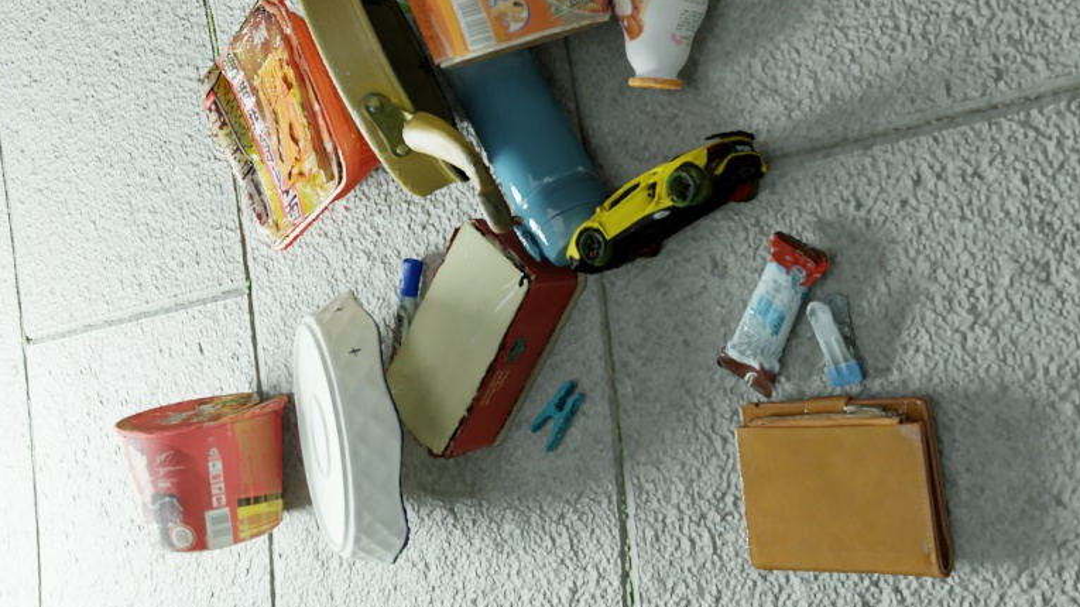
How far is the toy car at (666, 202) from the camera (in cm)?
83.9
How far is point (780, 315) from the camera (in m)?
0.802
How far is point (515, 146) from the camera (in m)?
0.883
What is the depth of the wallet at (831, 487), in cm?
78.5
